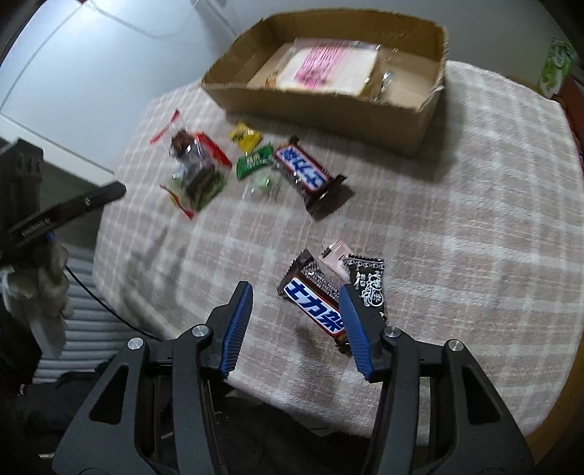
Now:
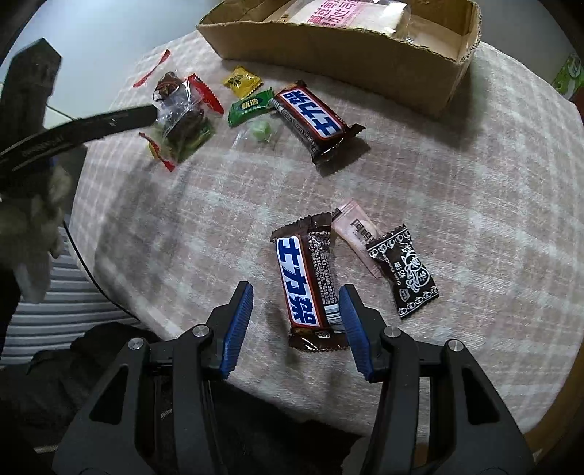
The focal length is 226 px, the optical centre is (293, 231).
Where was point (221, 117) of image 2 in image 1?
[230, 170]
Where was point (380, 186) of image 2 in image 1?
[363, 225]
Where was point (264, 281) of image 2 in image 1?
[274, 308]
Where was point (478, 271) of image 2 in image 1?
[454, 288]
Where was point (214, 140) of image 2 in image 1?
[226, 192]
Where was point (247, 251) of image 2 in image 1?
[259, 285]
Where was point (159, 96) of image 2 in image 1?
[174, 151]
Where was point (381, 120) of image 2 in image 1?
[363, 165]
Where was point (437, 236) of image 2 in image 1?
[413, 262]
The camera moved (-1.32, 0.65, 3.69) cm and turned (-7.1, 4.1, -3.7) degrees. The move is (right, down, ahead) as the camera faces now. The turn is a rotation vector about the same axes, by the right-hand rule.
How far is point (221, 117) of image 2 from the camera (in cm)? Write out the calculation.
Same point in image 1: (230, 170)
Lens distortion: too large to triangulate
Depth ~ 18.7 cm
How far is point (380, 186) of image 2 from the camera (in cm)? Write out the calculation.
Same point in image 1: (363, 225)
Lens distortion: too large to triangulate
Depth ~ 13.8 cm
